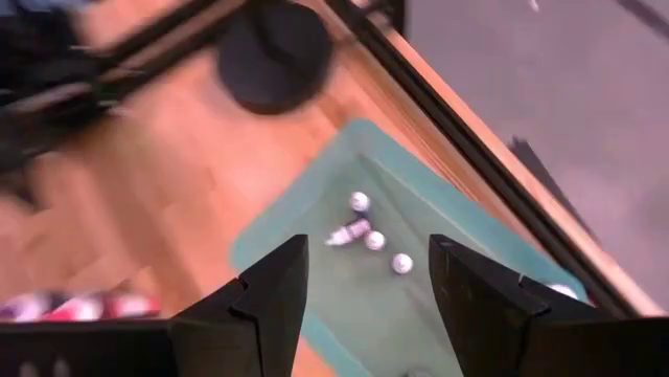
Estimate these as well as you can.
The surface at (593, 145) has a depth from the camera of 1.16 metres.
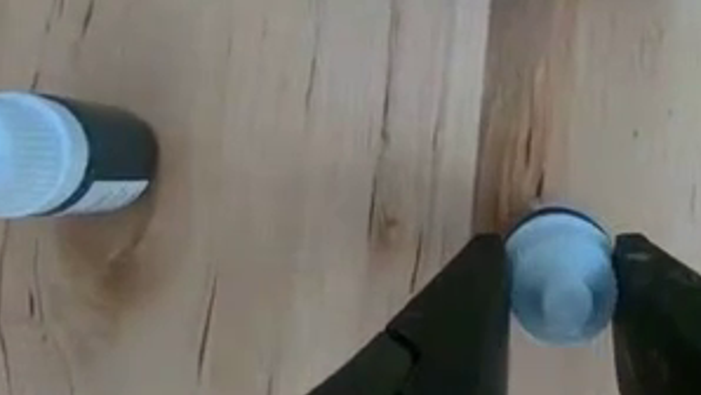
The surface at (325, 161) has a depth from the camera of 0.14 metres.
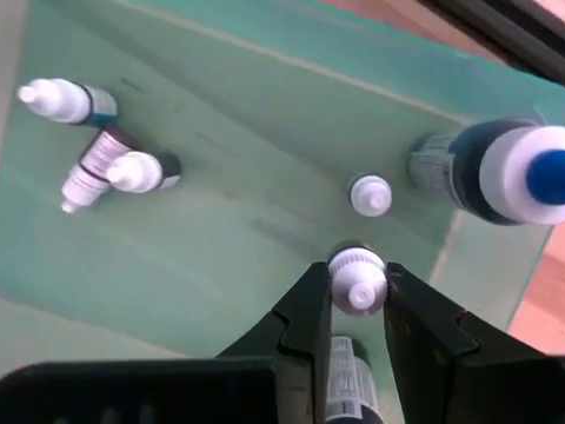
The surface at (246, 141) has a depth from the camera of 0.20 metres.
